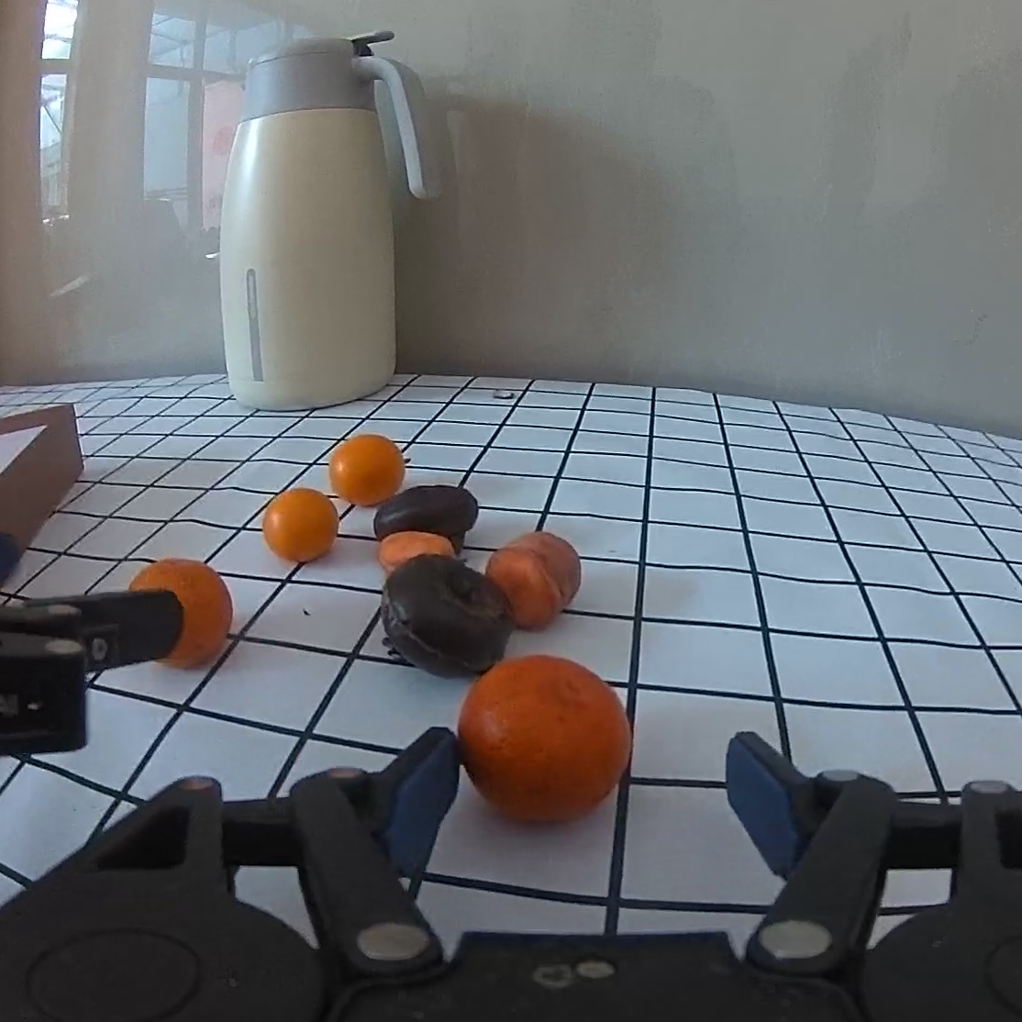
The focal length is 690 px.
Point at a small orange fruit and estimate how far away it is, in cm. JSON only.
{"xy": [544, 728], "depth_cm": 14.8}
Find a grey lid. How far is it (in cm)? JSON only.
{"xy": [309, 74], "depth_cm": 33.4}
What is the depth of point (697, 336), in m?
0.521
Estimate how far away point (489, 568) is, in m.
0.234
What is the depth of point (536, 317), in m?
0.526
